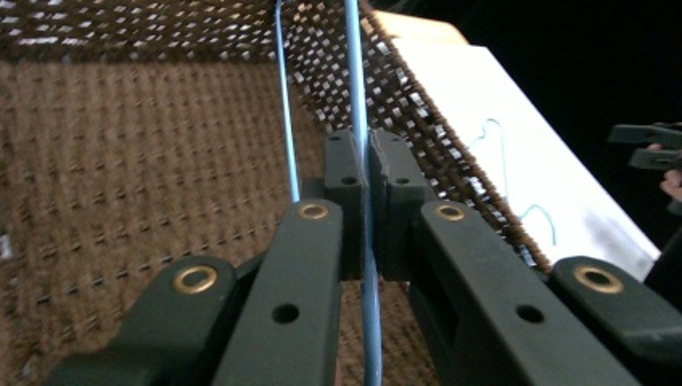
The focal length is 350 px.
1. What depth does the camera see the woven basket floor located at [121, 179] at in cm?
About 23.3 cm.
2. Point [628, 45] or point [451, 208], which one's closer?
Point [451, 208].
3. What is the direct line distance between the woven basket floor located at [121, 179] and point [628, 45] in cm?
About 138.9 cm.
